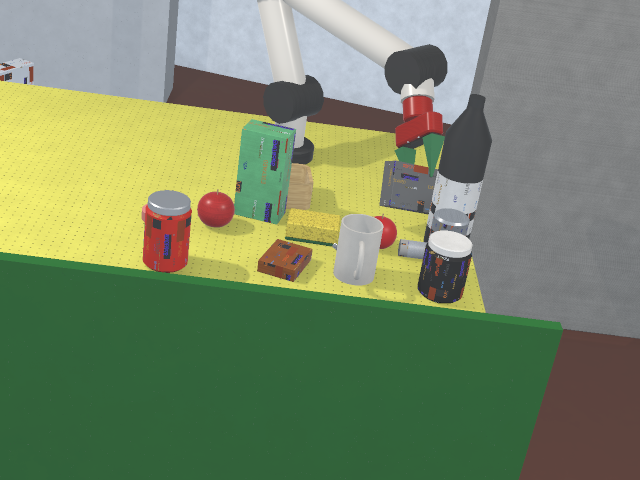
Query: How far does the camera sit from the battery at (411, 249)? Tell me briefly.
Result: Depth: 1.88 meters.
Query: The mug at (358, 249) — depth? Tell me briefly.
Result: Estimated at 1.74 meters.
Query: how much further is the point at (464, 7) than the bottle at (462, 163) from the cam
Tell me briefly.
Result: Something like 2.86 meters.
